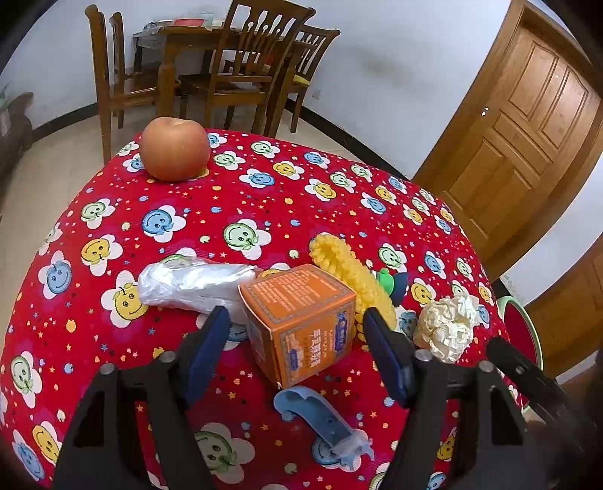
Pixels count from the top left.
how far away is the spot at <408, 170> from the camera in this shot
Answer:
149.8 centimetres
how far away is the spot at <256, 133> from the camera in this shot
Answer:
122.8 centimetres
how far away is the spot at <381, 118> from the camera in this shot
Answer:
146.1 centimetres
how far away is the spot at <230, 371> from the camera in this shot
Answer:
12.0 centimetres
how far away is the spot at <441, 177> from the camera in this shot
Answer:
149.4 centimetres
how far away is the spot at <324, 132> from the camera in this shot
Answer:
186.0 centimetres
